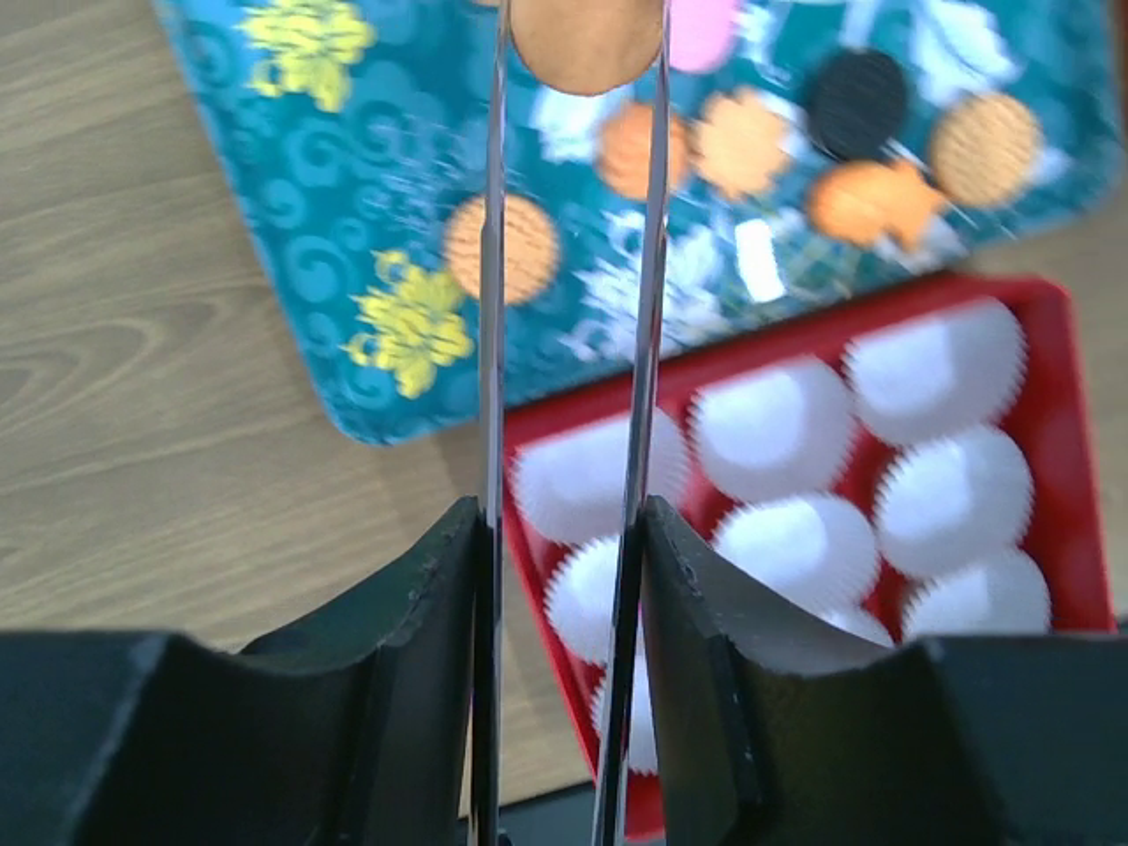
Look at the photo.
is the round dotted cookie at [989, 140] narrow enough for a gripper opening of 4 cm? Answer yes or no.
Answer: No
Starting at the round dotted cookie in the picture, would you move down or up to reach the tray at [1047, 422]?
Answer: Down
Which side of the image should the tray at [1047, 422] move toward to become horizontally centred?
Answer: Left
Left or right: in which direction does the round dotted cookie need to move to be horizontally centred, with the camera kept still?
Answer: Left
